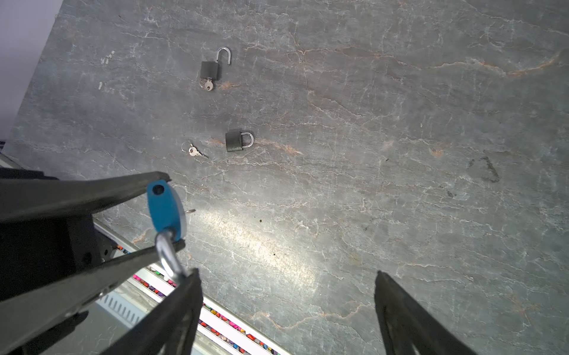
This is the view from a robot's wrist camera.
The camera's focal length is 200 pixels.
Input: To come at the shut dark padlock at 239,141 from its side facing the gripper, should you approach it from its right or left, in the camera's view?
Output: right
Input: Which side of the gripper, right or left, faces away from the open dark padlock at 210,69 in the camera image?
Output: right
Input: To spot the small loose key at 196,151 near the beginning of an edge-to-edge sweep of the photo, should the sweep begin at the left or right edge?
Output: left
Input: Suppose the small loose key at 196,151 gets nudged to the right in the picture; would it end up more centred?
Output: yes
